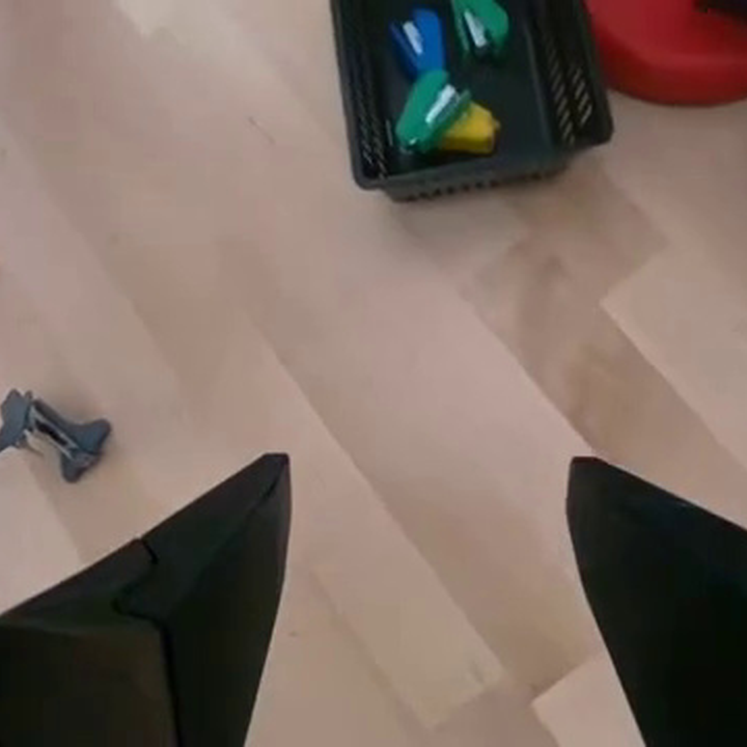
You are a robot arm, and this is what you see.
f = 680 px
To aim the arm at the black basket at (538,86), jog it 7 cm to the right and 7 cm up.
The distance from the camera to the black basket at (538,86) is 35 cm.
